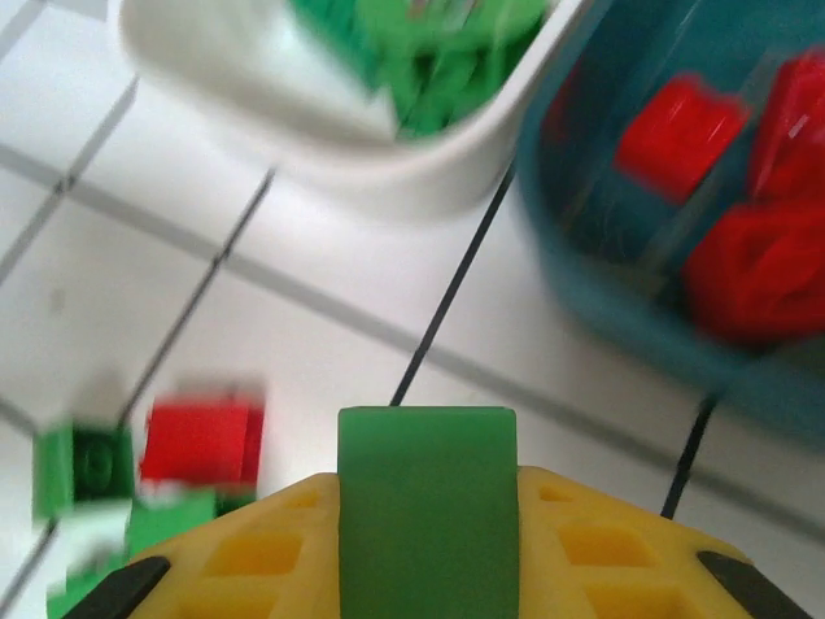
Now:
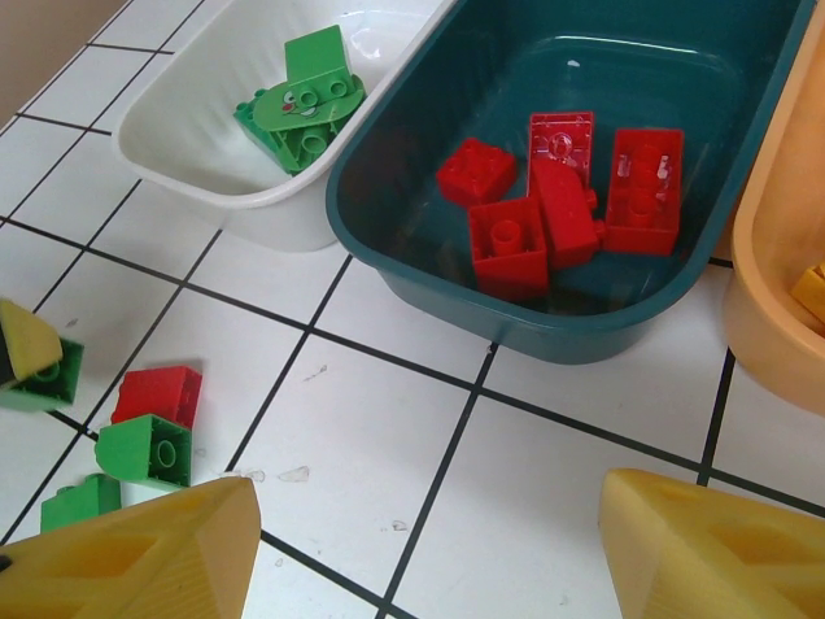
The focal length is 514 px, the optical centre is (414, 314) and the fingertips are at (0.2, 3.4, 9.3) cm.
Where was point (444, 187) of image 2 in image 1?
[633, 155]
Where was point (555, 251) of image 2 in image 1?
out of view
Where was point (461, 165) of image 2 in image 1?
[666, 122]
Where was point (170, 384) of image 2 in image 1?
[228, 432]
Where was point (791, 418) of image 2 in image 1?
out of view
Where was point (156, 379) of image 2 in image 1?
[206, 423]
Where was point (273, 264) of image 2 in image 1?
[360, 236]
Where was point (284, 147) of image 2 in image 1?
[398, 69]
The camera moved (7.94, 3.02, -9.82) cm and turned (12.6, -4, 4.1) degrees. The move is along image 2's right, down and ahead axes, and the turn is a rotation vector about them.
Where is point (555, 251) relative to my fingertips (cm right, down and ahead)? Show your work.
Match in image 1: out of view, so can't triangulate
Depth by eye ≈ 23.1 cm
Right of the camera = (x − centre x) × depth / focal length = (555 − 414) × 23.1 / 514 = 6.3 cm
Down from the camera = (y − centre y) × depth / focal length = (251 − 314) × 23.1 / 514 = -2.8 cm
From the fingertips = (right, down, depth) − fingertips = (6.3, -2.8, 23.1) − (0.2, 3.4, 9.3) = (6.1, -6.2, 13.8) cm
Between the fingers? no
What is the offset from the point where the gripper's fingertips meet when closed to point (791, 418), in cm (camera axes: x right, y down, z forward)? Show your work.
Match in image 1: out of view, so can't triangulate
Depth by eye ≈ 20.6 cm
Right of the camera ≈ 15.3 cm
Down from the camera ≈ 4.2 cm
From the fingertips = (right, down, depth) − fingertips = (15.3, 4.2, 20.6) − (0.2, 3.4, 9.3) = (15.1, 0.8, 11.3) cm
Between the fingers? no
